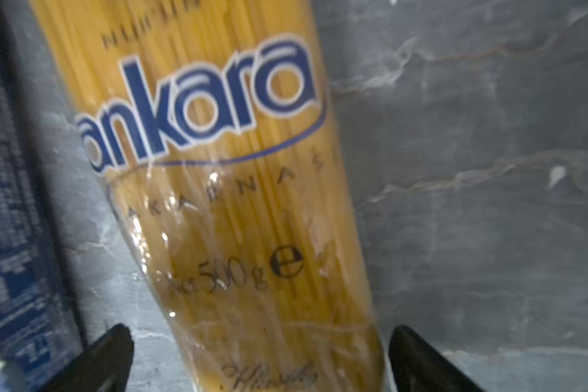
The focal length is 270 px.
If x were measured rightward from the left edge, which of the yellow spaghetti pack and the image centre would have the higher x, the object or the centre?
the centre

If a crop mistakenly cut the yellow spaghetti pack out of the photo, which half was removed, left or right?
left

